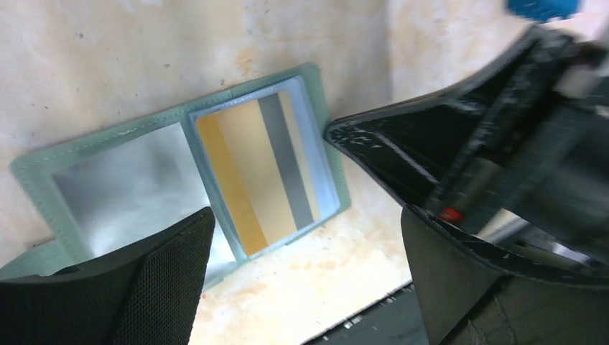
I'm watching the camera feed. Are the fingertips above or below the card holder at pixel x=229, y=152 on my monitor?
below
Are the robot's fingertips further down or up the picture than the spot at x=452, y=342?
up
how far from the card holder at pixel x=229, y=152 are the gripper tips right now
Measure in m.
approximately 0.064 meters
